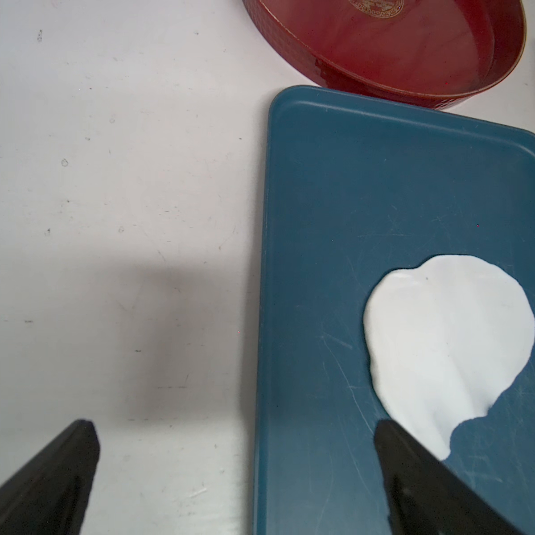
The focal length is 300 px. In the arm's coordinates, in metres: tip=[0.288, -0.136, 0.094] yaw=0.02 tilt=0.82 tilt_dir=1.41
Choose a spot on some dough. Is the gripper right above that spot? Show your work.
Dough: at (449, 332)
Spot straight below the gripper: (212, 405)
Gap right in the picture ≈ 0.156 m
Gap up in the picture ≈ 0.039 m
Picture right, in the arm's axes = (cos(yaw), sin(yaw)) = (cos(0.02), sin(0.02)) = (1.000, 0.020)
Picture up, in the arm's axes = (-sin(yaw), cos(yaw)) = (-0.020, 1.000)
Move = gap right × picture right + gap up × picture up = 0.156 × (1.000, 0.020) + 0.039 × (-0.020, 1.000) = (0.155, 0.042) m
Goal = tip + move = (0.288, -0.136) + (0.155, 0.042) = (0.443, -0.094) m
Distance to move = √(0.155² + 0.042²) = 0.161 m
Lined up (within 0.02 m)? 0.161 ≥ 0.02, so no
